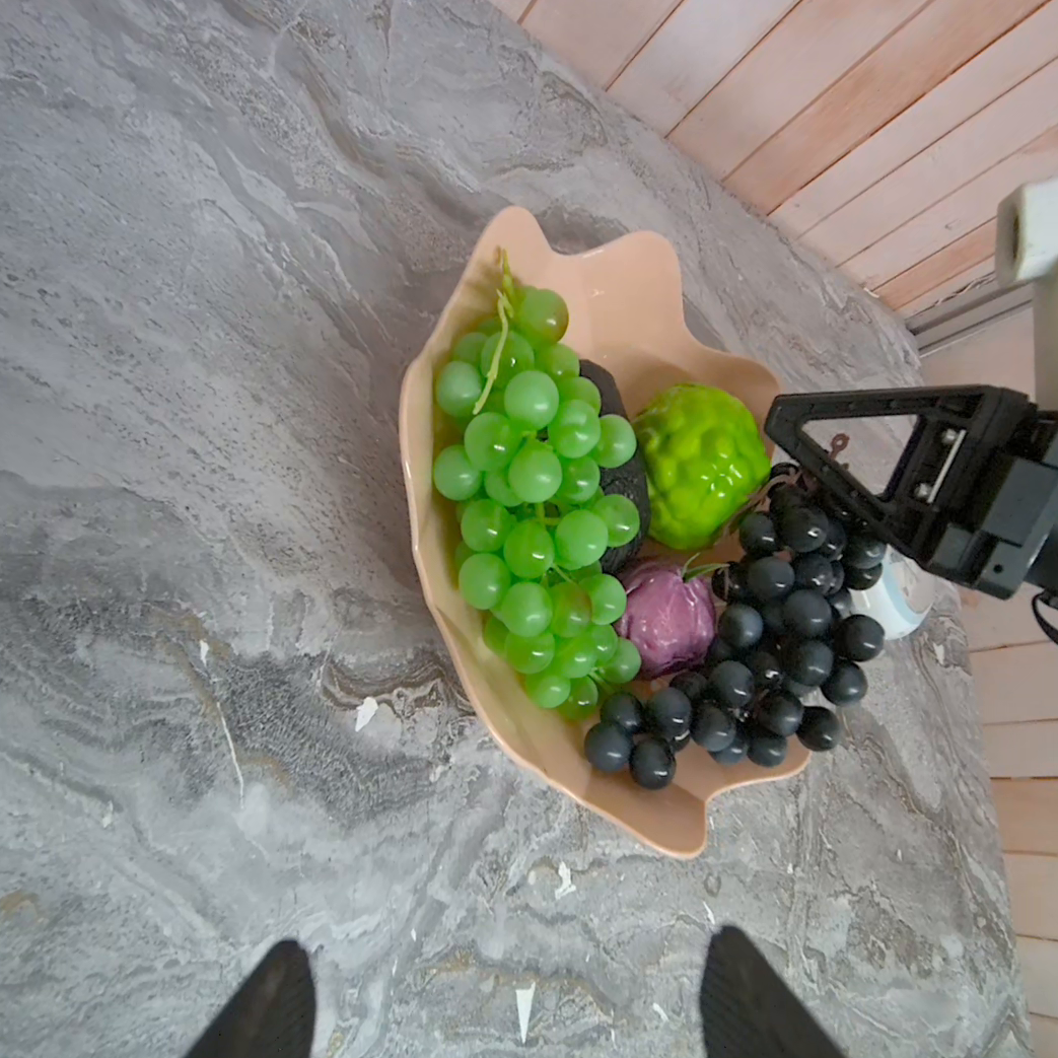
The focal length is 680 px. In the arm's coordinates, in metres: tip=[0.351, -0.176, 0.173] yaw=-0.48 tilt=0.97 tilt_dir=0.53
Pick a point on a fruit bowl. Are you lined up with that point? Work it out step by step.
Fruit bowl: at (616, 279)
Where the gripper would land if lowered straight down: (206, 875)
Error right in the picture ≈ 0.130 m
Error up in the picture ≈ 0.231 m
Picture right, in the arm's axes = (cos(yaw), sin(yaw)) = (cos(-0.48), sin(-0.48)) = (0.887, -0.462)
Picture up, in the arm's axes = (-sin(yaw), cos(yaw)) = (0.462, 0.887)
Move = error right * picture right + error up * picture up = 0.130 * (0.887, -0.462) + 0.231 * (0.462, 0.887) = (0.222, 0.145) m
Goal = tip + move = (0.351, -0.176) + (0.222, 0.145) = (0.573, -0.031) m
Distance to move = sqrt(0.222^2 + 0.145^2) = 0.265 m
Lined up (within 0.02 m)? 0.265 >= 0.02, so no
